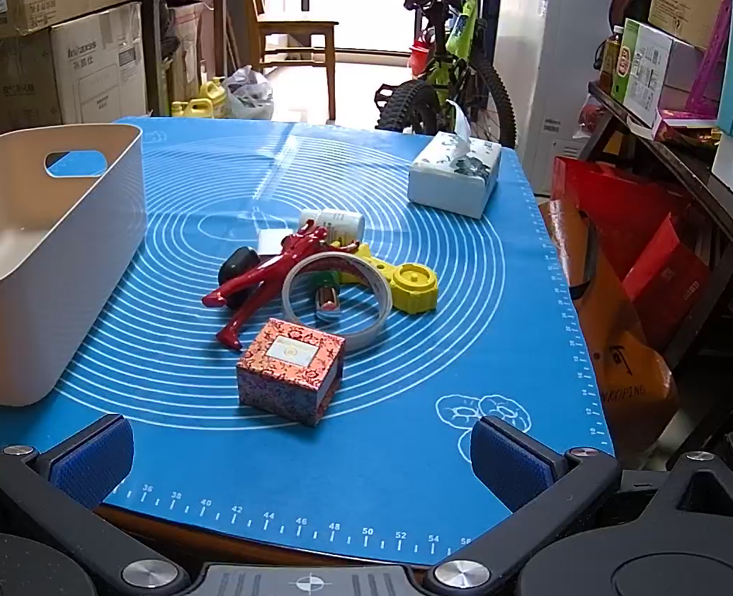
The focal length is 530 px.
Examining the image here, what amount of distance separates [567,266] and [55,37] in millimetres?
1092

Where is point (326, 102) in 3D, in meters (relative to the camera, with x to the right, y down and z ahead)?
(-0.165, -0.877, 2.257)

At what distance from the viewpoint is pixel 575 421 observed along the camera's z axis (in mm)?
358

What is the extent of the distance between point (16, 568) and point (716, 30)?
110.7cm

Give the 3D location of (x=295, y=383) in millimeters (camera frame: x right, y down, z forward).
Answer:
(-44, 53, 323)

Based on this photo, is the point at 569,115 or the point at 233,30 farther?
the point at 233,30

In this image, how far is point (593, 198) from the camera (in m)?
1.12

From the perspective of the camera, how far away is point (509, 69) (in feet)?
5.74

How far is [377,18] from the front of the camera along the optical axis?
294.7cm

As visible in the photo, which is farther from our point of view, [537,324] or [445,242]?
[445,242]

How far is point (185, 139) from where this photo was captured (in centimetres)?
73.3

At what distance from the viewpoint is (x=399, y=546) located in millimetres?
275

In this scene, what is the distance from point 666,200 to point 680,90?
0.825 feet

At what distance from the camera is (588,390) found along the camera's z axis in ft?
1.26

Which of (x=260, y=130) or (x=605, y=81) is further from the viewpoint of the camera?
(x=605, y=81)

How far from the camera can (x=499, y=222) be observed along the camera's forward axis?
58.5cm

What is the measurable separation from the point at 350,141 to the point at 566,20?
1008 mm

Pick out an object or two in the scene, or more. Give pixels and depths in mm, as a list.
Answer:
- small white bottle (337, 221): 492 mm
- blue mat (200, 368): 373 mm
- bicycle (453, 64): 1130 mm
- white tissue box (453, 174): 566 mm
- tape roll (337, 297): 427 mm
- patterned red box (290, 372): 330 mm
